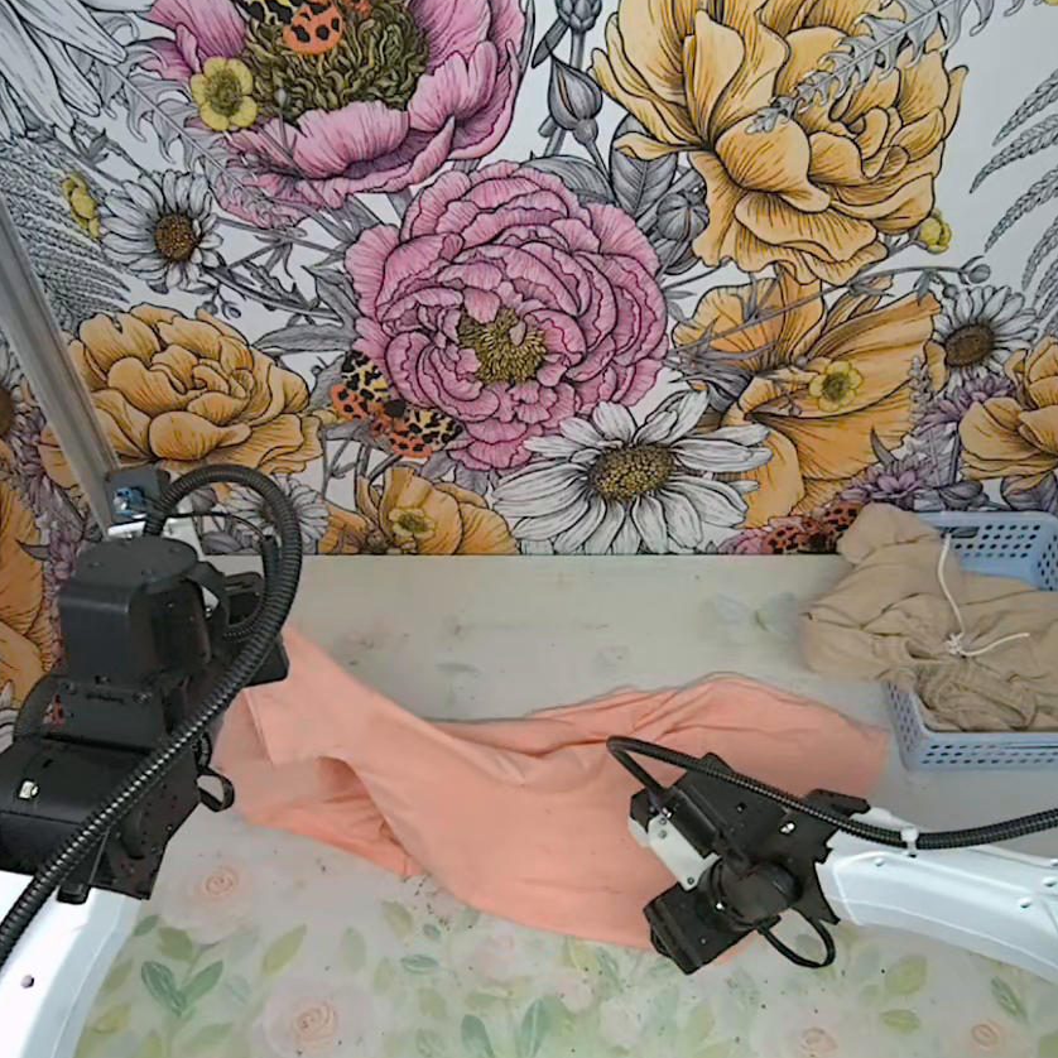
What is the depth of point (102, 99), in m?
0.851
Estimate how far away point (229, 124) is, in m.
0.871
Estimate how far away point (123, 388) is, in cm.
107.4
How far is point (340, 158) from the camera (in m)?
0.893
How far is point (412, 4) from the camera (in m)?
0.802
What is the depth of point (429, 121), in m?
0.871
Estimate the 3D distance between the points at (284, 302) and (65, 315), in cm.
23.3
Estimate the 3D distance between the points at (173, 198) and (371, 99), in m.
0.220
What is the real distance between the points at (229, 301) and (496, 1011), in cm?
76.2
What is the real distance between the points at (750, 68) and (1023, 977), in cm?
85.8
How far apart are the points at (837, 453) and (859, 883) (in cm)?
68.5
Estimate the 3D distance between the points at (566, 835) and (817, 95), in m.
0.733
